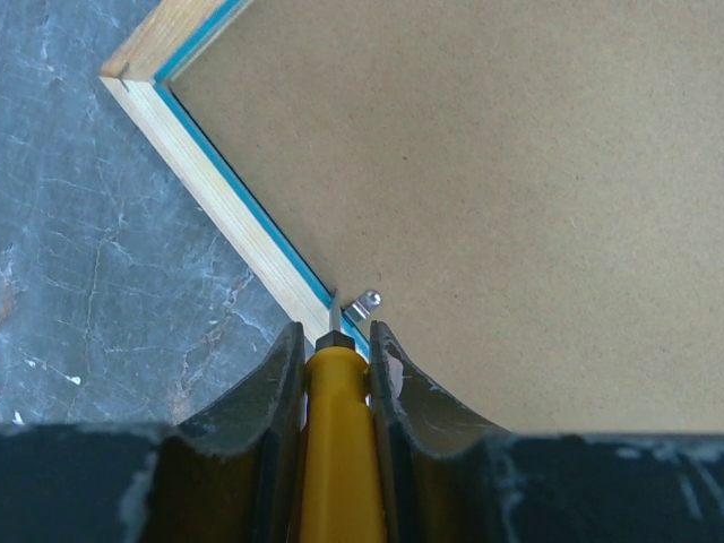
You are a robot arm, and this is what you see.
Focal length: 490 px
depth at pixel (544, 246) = 18 cm.
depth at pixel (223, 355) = 22 cm.
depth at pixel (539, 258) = 18 cm.
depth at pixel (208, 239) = 21 cm.
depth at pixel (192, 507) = 3 cm.
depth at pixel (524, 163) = 17 cm.
